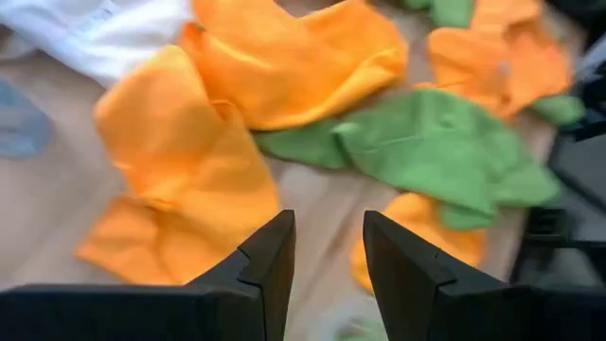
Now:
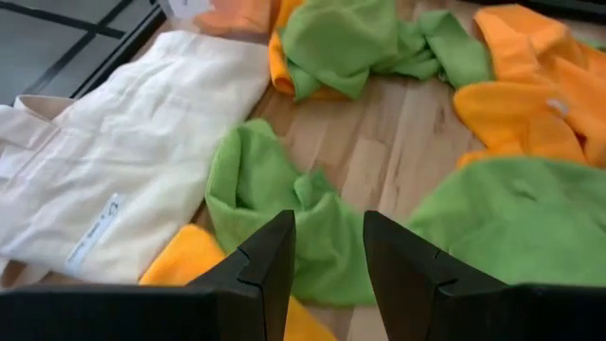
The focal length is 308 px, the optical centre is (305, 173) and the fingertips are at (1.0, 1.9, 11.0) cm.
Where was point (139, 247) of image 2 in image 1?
[128, 56]
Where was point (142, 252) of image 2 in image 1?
[128, 60]
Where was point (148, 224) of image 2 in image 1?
[140, 39]
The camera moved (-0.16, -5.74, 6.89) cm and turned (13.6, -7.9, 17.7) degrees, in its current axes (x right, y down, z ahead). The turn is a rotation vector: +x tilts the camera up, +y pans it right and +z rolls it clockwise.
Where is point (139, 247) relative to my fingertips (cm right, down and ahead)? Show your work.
Match in image 1: (128, 56)
Lens distortion: small
With the camera's turn undone = (128, 56) rotated by (-13.6, 7.9, -17.7) degrees = (172, 184)
Disparity in y = 184 - 247 = -63 px
Pixels from centre = 184 - 173 = 11 px
Depth = (focal length * move down - pixels from centre * move ahead) / disparity = (308 * (-5.74) - 11 * 6.89) / (-63) = (-1767.92 - 75.79) / (-63) = -1843.71 / (-63) = 29.3 cm
Right of the camera: about -15.9 cm
Down from the camera: about 7.2 cm
Offset = (right, down, depth) - fingertips = (-15.9, 7.2, 29.3) - (1.0, 1.9, 11.0) = (-16.9, 5.3, 18.3) cm
Is that point where the fingertips would close? no
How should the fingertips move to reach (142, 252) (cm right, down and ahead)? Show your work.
Match in image 1: (128, 60)
Lens distortion: small
With the camera's turn undone = (128, 60) rotated by (-13.6, 7.9, -17.7) degrees = (173, 187)
Disparity in y = 187 - 252 = -65 px
Pixels from centre = 187 - 173 = 14 px
Depth = (focal length * move down - pixels from centre * move ahead) / disparity = (308 * (-5.74) - 14 * 6.89) / (-65) = (-1767.92 - 96.46) / (-65) = -1864.38 / (-65) = 28.7 cm
Right of the camera: about -15.3 cm
Down from the camera: about 7.5 cm
Offset = (right, down, depth) - fingertips = (-15.3, 7.5, 28.7) - (1.0, 1.9, 11.0) = (-16.3, 5.6, 17.7) cm
Is that point where the fingertips would close? no
